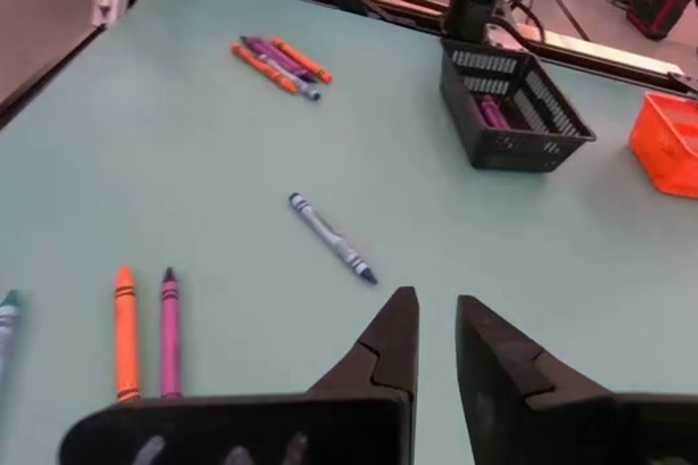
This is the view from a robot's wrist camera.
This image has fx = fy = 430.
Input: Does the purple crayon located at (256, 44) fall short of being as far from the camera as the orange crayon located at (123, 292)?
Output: no
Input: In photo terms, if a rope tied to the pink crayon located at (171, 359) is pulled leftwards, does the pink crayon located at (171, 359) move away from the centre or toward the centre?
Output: away from the centre
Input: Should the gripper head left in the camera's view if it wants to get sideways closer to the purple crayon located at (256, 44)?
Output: yes
